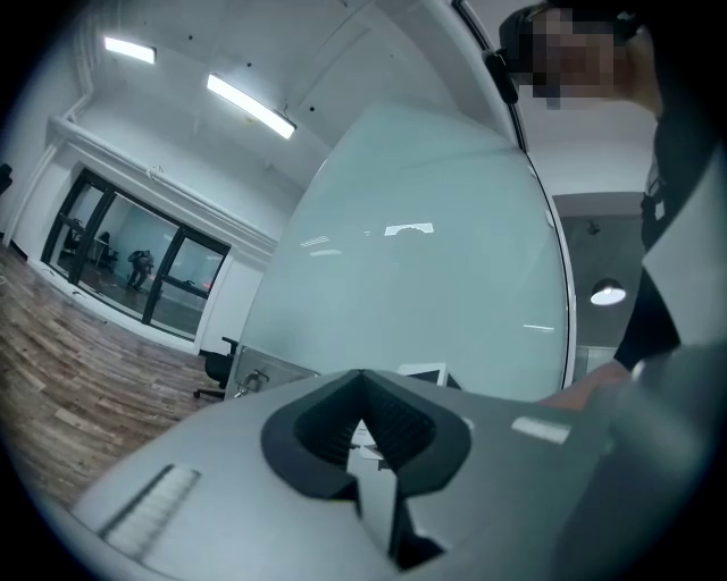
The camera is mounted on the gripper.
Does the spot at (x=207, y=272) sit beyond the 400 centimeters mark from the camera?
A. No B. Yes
A. No
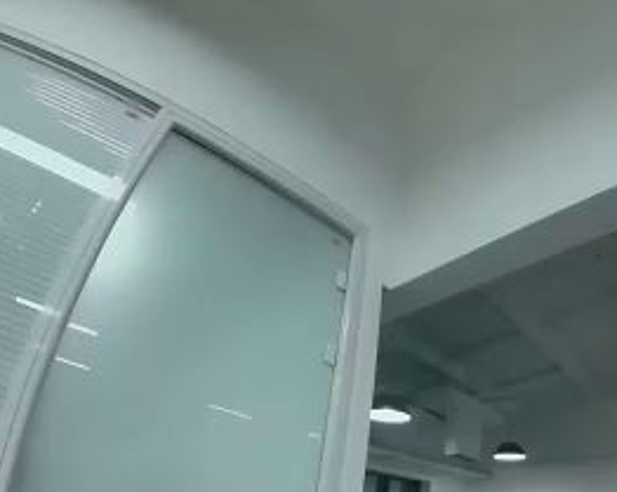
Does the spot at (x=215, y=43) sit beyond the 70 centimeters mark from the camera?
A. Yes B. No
A. Yes
